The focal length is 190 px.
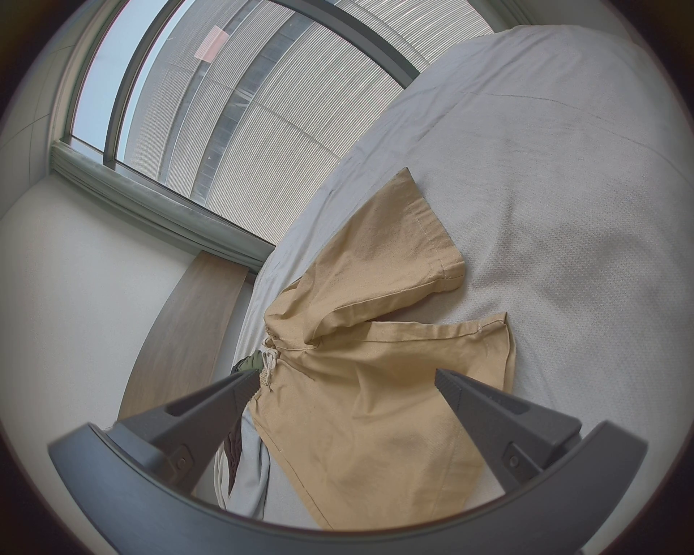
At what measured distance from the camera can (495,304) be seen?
0.393ft

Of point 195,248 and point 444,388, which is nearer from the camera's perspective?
point 444,388

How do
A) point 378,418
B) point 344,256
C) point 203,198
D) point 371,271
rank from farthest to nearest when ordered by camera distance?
point 203,198 → point 344,256 → point 371,271 → point 378,418

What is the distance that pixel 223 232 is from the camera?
1095 mm

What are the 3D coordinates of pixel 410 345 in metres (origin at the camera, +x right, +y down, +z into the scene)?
(0.050, 0.052, 0.137)

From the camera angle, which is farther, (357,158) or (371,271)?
(357,158)

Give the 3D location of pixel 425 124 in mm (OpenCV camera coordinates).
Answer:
(174, -335, 320)

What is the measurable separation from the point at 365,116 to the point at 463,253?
41.73 inches

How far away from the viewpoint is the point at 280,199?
3.558 feet

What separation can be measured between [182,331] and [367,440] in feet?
3.71

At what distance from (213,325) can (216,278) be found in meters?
0.35

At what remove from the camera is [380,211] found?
0.854 feet

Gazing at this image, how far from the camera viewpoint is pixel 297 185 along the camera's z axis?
40.85 inches

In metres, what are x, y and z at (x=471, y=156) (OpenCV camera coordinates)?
(0.164, -0.159, 0.191)

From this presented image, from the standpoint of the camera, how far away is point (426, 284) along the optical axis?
0.496ft

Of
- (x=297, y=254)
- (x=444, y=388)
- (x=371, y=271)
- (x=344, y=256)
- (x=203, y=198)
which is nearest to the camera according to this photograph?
(x=444, y=388)

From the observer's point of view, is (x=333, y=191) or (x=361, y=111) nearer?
(x=333, y=191)

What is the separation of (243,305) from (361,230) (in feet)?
3.74

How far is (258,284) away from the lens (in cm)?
109.0

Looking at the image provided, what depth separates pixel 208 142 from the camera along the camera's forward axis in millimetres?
829

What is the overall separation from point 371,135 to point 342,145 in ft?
1.16

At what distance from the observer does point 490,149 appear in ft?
0.55

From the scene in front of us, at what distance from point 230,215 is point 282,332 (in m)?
1.19
